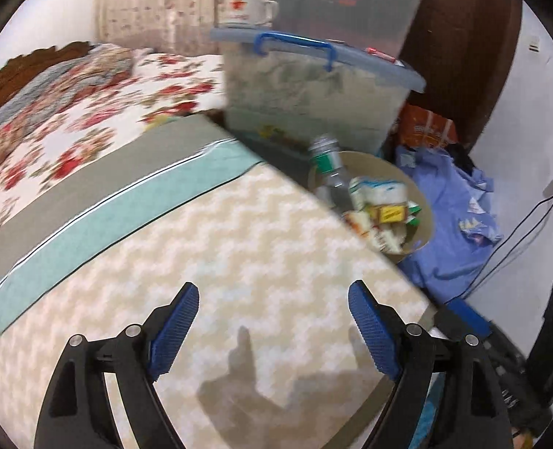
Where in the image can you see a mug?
(244, 7)

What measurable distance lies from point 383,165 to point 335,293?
0.29 m

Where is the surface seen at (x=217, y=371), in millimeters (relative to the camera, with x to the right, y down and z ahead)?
(-45, 112, 141)

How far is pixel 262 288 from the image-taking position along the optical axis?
0.19m

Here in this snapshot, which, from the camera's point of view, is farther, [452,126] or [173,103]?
[452,126]

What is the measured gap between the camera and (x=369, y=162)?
0.38 metres

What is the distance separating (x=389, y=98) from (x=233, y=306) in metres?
0.42

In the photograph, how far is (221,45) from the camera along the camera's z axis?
0.38 m

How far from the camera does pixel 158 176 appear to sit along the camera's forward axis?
0.905 feet

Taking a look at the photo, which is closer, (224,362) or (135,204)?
(224,362)

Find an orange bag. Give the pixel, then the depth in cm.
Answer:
(426, 128), 82.8 cm

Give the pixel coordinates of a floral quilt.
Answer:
(80, 104)

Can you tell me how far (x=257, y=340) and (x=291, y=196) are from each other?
0.17 meters

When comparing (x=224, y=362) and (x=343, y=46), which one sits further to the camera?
(x=343, y=46)

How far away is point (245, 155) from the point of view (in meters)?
0.32

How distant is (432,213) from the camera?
303 millimetres

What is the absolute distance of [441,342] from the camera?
0.206ft

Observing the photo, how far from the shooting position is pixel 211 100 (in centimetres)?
61.8

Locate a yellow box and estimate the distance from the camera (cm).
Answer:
[390, 212], 29.9 cm

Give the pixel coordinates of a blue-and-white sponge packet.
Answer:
[375,193]

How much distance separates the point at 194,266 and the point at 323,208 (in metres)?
0.15

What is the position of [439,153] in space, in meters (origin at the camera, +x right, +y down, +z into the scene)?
(0.623, -0.273, 0.657)

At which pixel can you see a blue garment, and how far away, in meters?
(452, 216), 0.533 meters
